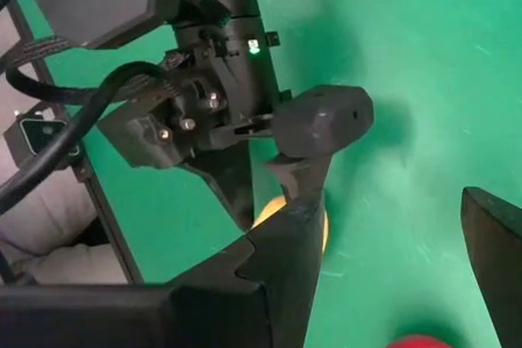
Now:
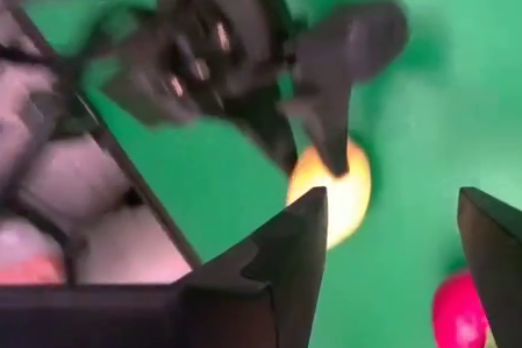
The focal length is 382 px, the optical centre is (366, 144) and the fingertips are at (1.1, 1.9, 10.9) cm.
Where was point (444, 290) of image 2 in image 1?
out of view
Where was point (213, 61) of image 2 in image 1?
[200, 118]
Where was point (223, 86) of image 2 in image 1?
[205, 140]
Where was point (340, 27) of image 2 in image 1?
[318, 104]
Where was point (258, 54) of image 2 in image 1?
[241, 118]
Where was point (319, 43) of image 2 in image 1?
[297, 117]
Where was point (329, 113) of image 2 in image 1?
[306, 172]
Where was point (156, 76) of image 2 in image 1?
[149, 123]
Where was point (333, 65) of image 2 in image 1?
[306, 135]
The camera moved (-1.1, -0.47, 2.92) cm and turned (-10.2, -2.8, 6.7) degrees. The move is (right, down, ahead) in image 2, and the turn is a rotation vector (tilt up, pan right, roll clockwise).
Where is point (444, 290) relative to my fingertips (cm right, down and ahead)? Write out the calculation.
Match in image 1: out of view, so can't triangulate
Estimated depth: about 26.5 cm
Right of the camera = (x - centre x) * depth / focal length = (444 - 366) * 26.5 / 382 = 5.4 cm
Down from the camera = (y - centre y) * depth / focal length = (290 - 144) * 26.5 / 382 = 10.1 cm
Offset = (right, down, depth) - fingertips = (5.4, 10.1, 26.5) - (1.1, 1.9, 10.9) = (4.3, 8.2, 15.6) cm
Between the fingers? no
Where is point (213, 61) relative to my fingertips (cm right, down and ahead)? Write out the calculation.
Match in image 1: (200, 118)
Lens distortion: small
Corrected for the turn = (200, 118) rotated by (10.2, 2.8, -6.7) degrees = (212, 68)
Disparity in y = 68 - 61 = 7 px, too small to triangulate
Estimated depth: about 18.7 cm
Right of the camera = (x - centre x) * depth / focal length = (213 - 366) * 18.7 / 382 = -7.5 cm
Down from the camera = (y - centre y) * depth / focal length = (61 - 144) * 18.7 / 382 = -4.1 cm
Offset = (right, down, depth) - fingertips = (-7.5, -4.1, 18.7) - (1.1, 1.9, 10.9) = (-8.6, -6.0, 7.8) cm
Between the fingers? no
